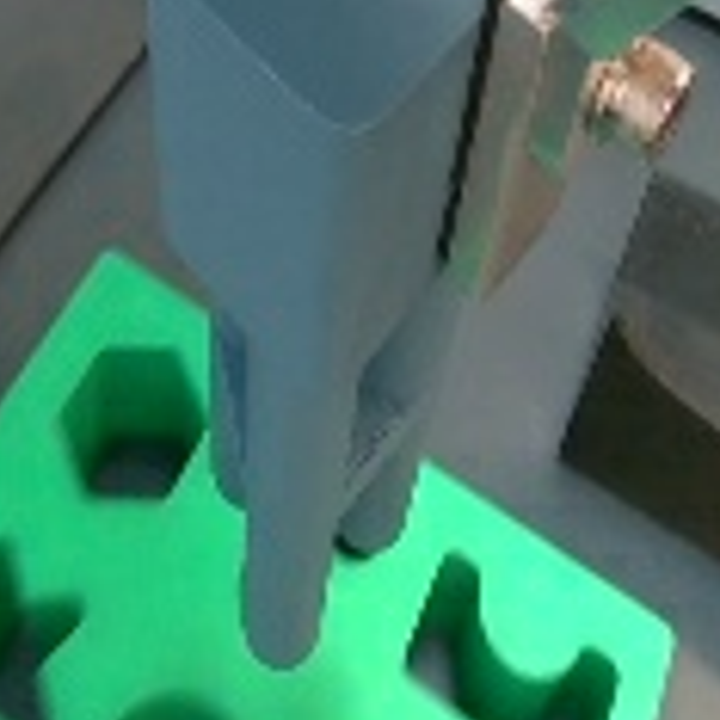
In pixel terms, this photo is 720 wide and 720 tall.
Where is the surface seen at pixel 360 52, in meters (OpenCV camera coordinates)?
(0.000, -0.029, 0.120)

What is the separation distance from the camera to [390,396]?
0.661ft

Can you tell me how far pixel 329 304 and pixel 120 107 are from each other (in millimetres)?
359

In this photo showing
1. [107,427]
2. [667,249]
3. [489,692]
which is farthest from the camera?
[667,249]

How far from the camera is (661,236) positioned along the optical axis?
1.427 ft

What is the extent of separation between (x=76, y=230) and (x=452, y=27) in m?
0.343

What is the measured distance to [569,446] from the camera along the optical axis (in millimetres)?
401

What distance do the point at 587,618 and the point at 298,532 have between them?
0.552ft

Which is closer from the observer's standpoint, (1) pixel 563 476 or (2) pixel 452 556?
(2) pixel 452 556

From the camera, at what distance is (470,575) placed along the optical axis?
0.336 metres

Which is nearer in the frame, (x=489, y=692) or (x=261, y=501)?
(x=261, y=501)

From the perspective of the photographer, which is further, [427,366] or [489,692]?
[489,692]

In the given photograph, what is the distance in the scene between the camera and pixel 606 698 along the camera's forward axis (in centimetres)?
32.9

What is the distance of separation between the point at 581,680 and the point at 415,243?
0.719 feet

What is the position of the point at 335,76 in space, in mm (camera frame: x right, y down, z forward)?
(-3, -27, 119)

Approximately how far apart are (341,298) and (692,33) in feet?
1.477

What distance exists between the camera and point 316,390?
157 mm

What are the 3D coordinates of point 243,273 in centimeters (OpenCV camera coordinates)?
(-1.9, -1.0, 15.3)

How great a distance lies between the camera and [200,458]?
1.100 feet

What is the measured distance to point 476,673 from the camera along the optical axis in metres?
0.340

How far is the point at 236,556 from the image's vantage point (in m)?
0.322

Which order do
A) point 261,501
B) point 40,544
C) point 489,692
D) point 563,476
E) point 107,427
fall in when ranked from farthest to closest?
point 563,476 → point 107,427 → point 489,692 → point 40,544 → point 261,501

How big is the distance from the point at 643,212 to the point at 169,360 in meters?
0.216
